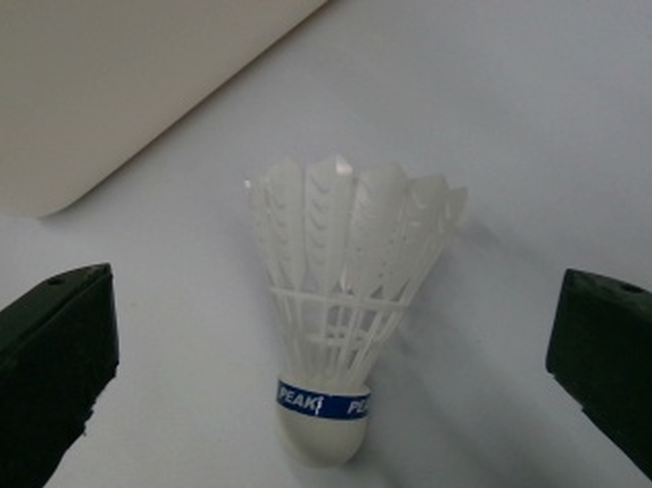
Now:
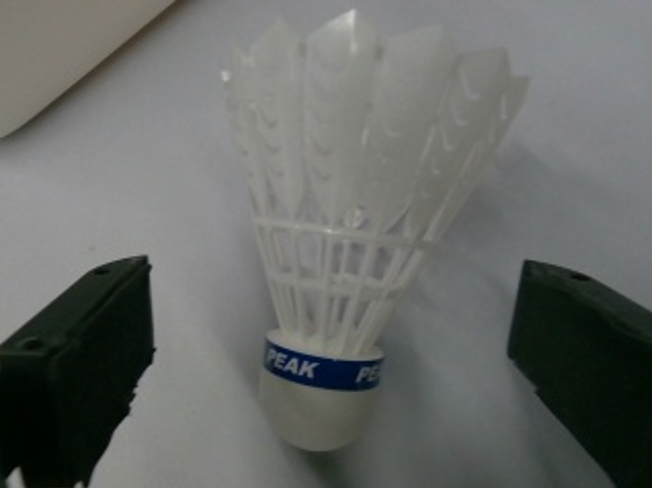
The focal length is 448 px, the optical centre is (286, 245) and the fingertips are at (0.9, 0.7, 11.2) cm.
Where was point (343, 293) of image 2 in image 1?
[338, 344]
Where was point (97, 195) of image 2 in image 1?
[138, 261]
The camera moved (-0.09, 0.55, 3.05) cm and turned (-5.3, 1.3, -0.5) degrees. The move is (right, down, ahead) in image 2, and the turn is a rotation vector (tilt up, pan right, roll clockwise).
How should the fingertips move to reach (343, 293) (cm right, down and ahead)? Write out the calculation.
Same point in image 1: (338, 344)
Lens distortion: small
Corrected for the turn = (338, 344) rotated by (5.3, -1.3, 0.5) degrees = (326, 302)
Shift in x = 326 − 343 = -17 px
Pixels from centre = 326 − 286 = 40 px
Depth = (focal length × move right − pixels from centre × move ahead) ÷ shift = (448 × (-0.09) − 40 × 3.05) ÷ (-17) = (-40.32 − 122) ÷ (-17) = -162.32 ÷ (-17) = 9.5 cm
Right of the camera = (x − centre x) × depth ÷ focal length = (343 − 286) × 9.5 ÷ 448 = 1.2 cm
Down from the camera = (y − centre y) × depth ÷ focal length = (293 − 245) × 9.5 ÷ 448 = 1.0 cm
Offset = (right, down, depth) − fingertips = (1.2, 1.0, 9.5) − (0.9, 0.7, 11.2) = (0.3, 0.3, -1.7) cm
Between the fingers? yes
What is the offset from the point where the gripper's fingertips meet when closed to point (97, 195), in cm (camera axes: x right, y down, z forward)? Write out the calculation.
Same point in image 1: (138, 261)
Lens distortion: small
Corrected for the turn = (138, 261) rotated by (5.3, -1.3, 0.5) degrees = (127, 218)
Shift in x = 127 − 97 = 30 px
Pixels from centre = 127 − 286 = -159 px
Depth = (focal length × move right − pixels from centre × move ahead) ÷ shift = (448 × (-0.09) − (-159) × 3.05) ÷ 30 = (-40.32 − (-484.95)) ÷ 30 = 444.63 ÷ 30 = 14.8 cm
Right of the camera = (x − centre x) × depth ÷ focal length = (97 − 286) × 14.8 ÷ 448 = -6.2 cm
Down from the camera = (y − centre y) × depth ÷ focal length = (195 − 245) × 14.8 ÷ 448 = -1.7 cm
Offset = (right, down, depth) − fingertips = (-6.2, -1.7, 14.8) − (0.9, 0.7, 11.2) = (-7.1, -2.4, 3.6) cm
Between the fingers? no
